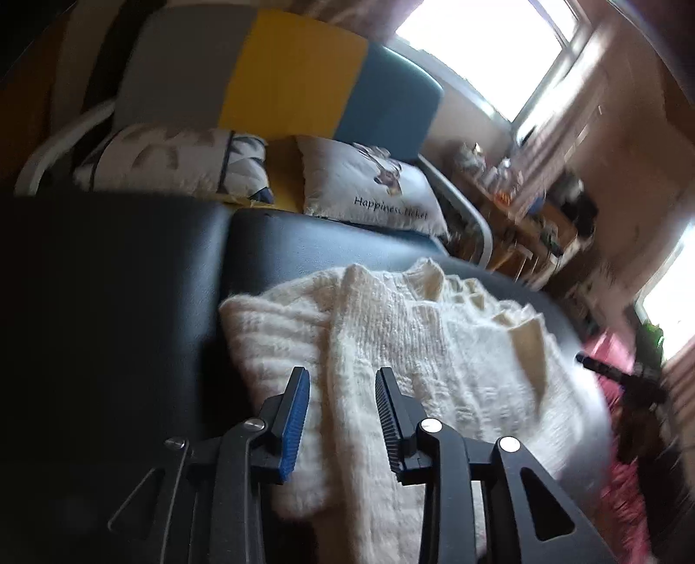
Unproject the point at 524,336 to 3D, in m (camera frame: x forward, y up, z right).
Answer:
(0.253, -0.040, 0.210)

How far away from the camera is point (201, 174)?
18.47 inches

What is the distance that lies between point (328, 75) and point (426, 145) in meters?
0.743

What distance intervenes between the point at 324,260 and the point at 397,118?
0.818 metres

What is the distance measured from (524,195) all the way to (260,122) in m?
1.581

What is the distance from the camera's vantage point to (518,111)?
111.3cm

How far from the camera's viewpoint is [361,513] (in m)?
0.098

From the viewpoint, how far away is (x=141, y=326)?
154mm

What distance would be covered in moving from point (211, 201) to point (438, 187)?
32.73 inches

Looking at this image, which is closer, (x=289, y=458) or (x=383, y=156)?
(x=289, y=458)

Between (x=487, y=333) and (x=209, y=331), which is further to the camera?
(x=487, y=333)

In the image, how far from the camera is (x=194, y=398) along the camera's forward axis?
0.146 meters

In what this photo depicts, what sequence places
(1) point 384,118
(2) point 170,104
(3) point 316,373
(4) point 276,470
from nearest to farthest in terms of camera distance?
(4) point 276,470
(3) point 316,373
(2) point 170,104
(1) point 384,118

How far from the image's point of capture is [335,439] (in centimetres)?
12.7

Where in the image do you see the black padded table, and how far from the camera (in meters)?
(130,268), 0.175 meters

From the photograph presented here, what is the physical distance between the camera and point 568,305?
6.454 ft

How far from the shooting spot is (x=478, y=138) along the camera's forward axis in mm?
1190

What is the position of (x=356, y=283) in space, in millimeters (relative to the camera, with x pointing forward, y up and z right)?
(200, 14, 11)
